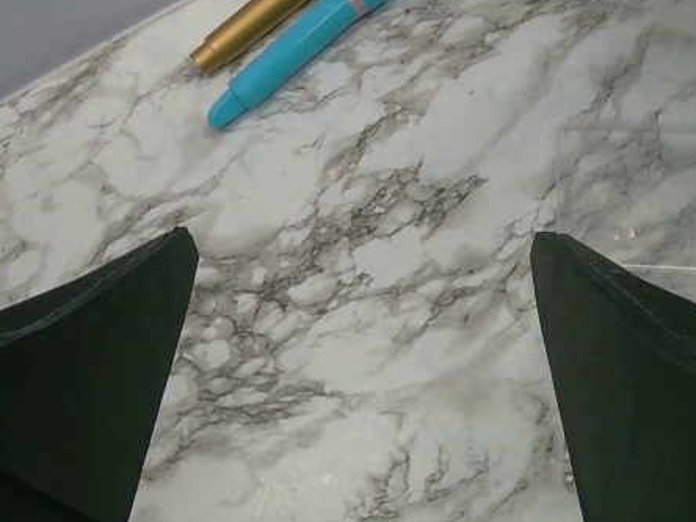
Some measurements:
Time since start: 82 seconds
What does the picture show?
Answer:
A marbled surface with a blue pen-like object and a gold one near the top, seen between two dark gripper fingers.
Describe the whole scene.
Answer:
Two dark gripper fingers reach in from the left and right over a white surface with grey marble veining. A bright blue pen-like object and a gold one lie side by side at the top. A clear, transparent item rests on the right, and a plain grey area fills the top left corner.
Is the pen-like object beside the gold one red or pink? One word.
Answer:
Blue
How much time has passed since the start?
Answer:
82 seconds have passed since the start.
Find: distance between gripper tips and the point seen at (x=314, y=32). Report lengths in inches.
Answer:
17.1
